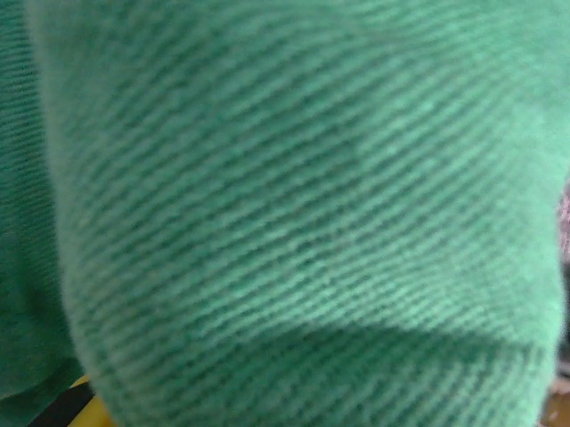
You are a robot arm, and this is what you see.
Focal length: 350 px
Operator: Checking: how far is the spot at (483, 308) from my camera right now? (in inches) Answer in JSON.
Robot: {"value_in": 2.4}
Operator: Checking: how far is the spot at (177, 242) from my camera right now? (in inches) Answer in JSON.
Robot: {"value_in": 2.0}
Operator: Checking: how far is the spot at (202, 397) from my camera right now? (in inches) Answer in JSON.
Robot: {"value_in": 2.0}
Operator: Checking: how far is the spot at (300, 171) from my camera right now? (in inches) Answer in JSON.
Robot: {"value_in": 2.0}
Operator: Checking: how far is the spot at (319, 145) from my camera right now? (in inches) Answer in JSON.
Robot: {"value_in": 2.0}
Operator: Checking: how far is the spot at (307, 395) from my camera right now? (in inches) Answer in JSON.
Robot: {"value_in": 2.0}
